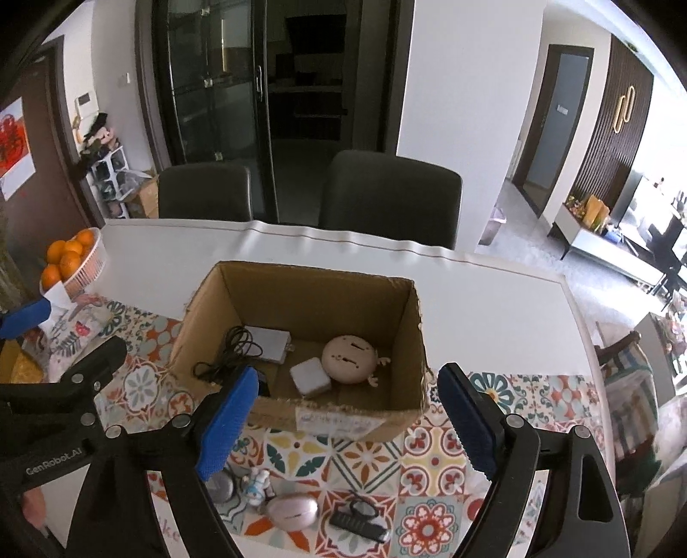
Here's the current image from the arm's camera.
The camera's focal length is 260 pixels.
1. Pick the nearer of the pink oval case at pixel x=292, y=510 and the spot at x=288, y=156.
The pink oval case at pixel x=292, y=510
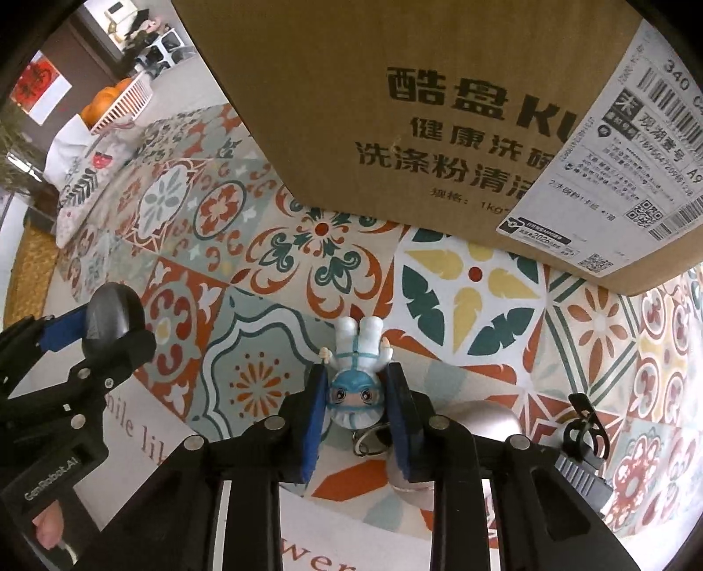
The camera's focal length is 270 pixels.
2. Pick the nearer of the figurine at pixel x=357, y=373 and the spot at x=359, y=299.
The figurine at pixel x=357, y=373
